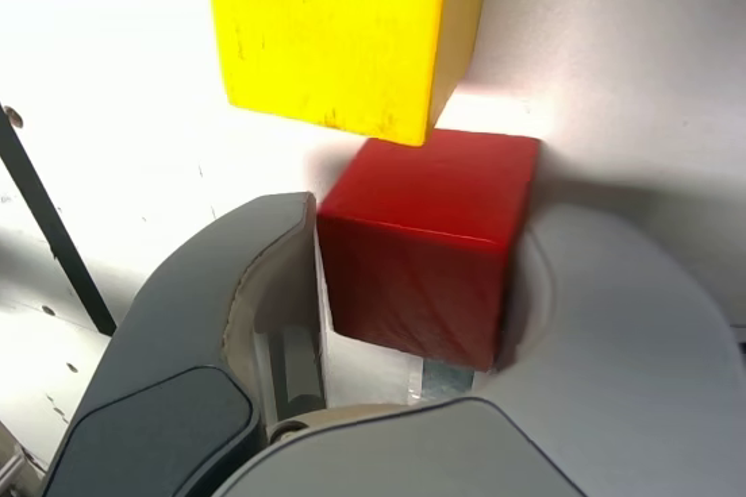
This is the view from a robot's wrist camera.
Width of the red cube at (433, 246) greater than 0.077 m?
No.
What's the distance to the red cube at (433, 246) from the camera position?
0.100 m, roughly.
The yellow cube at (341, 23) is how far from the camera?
0.082 m or so.
